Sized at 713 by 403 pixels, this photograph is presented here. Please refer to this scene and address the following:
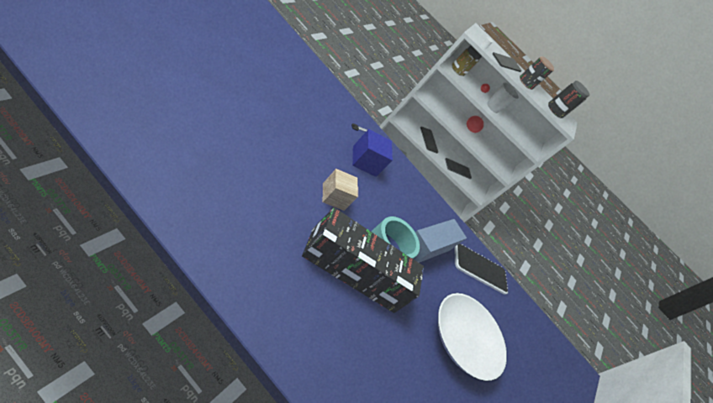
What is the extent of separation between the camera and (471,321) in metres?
1.001

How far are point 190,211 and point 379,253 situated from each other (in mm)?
320

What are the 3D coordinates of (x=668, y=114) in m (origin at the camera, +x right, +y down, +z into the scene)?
(2.105, -0.586, 3.352)

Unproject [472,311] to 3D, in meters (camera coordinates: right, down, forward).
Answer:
(0.235, 0.222, 1.004)

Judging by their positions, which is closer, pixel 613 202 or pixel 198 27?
pixel 198 27

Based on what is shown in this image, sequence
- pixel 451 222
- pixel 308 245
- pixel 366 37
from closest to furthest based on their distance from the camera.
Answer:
1. pixel 308 245
2. pixel 451 222
3. pixel 366 37

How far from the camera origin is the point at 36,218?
126.1 centimetres

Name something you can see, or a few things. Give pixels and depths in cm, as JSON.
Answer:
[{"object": "block", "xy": [340, 190], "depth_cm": 93.8}, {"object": "box", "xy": [364, 261], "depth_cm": 83.1}]

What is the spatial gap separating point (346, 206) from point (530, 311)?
1.699 feet

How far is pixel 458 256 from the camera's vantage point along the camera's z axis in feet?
3.614

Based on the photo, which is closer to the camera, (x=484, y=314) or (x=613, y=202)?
(x=484, y=314)

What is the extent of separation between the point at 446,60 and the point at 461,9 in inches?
70.03

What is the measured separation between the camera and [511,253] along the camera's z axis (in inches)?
96.48

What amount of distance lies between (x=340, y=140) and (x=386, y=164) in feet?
0.391

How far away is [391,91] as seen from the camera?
8.814 ft

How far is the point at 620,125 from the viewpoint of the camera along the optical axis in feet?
11.517

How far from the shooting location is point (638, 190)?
3670 mm

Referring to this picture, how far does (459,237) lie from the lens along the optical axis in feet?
3.481
